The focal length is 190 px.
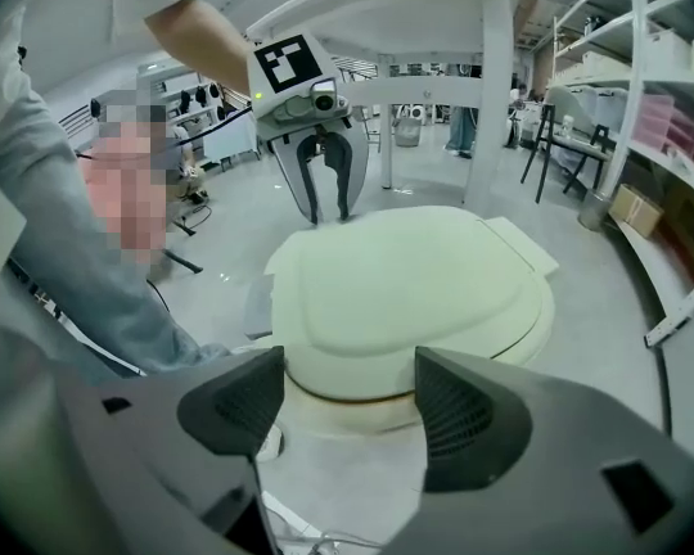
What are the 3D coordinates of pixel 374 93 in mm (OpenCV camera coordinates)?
(58, -387, 304)

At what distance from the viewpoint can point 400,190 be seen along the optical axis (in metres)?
1.157

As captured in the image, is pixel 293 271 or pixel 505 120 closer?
pixel 293 271

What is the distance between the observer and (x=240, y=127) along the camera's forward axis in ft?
6.216

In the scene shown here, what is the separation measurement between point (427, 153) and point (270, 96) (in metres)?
2.122

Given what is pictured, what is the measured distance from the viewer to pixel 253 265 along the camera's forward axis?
0.833 m

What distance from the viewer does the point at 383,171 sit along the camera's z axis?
111.3 centimetres

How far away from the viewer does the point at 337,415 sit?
100 millimetres

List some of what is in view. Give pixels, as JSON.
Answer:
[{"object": "lid", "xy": [410, 283]}]

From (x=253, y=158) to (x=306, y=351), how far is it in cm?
332.8

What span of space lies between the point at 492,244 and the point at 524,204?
1.308 metres

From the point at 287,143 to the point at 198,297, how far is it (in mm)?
830

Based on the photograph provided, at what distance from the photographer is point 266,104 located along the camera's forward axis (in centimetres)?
14.0

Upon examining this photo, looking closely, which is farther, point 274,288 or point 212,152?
point 212,152

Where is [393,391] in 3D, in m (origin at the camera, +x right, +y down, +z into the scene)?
(0.027, 0.067, 0.106)

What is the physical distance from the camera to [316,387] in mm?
100

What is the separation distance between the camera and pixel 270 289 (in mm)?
176

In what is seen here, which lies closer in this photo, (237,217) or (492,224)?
(492,224)
